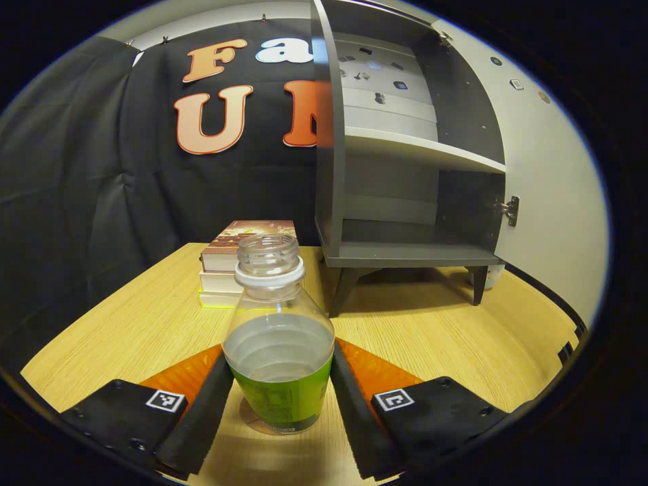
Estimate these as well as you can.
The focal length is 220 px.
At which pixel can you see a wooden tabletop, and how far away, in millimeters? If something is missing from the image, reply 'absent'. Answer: (140, 331), 240 mm
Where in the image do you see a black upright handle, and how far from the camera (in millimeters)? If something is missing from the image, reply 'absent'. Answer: absent
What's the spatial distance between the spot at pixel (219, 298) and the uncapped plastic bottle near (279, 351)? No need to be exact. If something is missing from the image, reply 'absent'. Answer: 303 mm
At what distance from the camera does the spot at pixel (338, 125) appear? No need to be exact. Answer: 242 mm
